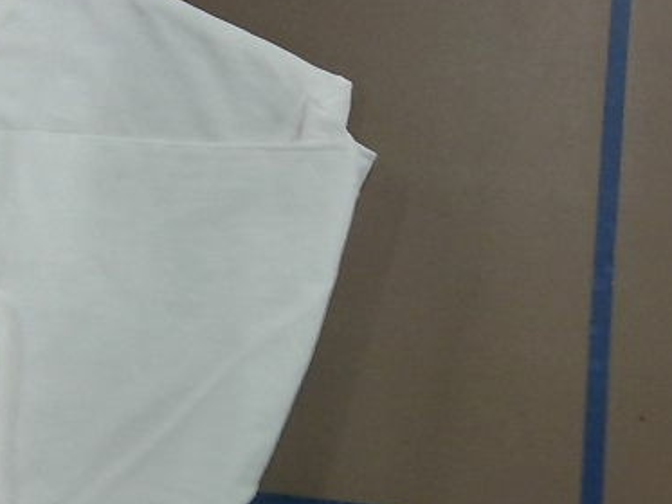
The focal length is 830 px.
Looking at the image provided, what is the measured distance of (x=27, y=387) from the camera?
39.0 centimetres

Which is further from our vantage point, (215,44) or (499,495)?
(215,44)

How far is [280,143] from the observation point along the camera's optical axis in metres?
0.410

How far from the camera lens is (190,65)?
1.388 feet

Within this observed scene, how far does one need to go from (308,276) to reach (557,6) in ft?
0.622

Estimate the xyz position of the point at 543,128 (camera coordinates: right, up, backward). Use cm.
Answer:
(10.3, 6.1, -40.7)

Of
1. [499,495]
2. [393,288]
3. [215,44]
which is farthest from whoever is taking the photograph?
[215,44]

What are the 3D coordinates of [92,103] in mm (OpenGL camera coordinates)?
(-121, 74, -422)

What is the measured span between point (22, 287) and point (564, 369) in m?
0.257

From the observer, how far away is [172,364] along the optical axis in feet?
1.273

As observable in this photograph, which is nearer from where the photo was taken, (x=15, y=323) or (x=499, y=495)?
(x=499, y=495)

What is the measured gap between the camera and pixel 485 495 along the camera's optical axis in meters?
0.371

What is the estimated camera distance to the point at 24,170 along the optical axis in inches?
16.34

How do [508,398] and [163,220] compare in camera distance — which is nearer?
[508,398]

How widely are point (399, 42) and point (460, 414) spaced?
188mm

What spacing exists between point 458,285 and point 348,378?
6.8 cm

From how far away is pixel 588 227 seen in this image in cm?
39.5

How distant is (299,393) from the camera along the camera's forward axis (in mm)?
386

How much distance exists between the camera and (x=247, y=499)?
36.0 centimetres

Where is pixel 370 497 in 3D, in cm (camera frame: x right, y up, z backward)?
(1.5, -11.0, -37.4)

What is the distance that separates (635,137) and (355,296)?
158 millimetres

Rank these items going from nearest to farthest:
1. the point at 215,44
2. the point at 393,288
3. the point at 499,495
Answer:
1. the point at 499,495
2. the point at 393,288
3. the point at 215,44

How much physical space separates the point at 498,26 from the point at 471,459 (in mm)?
216
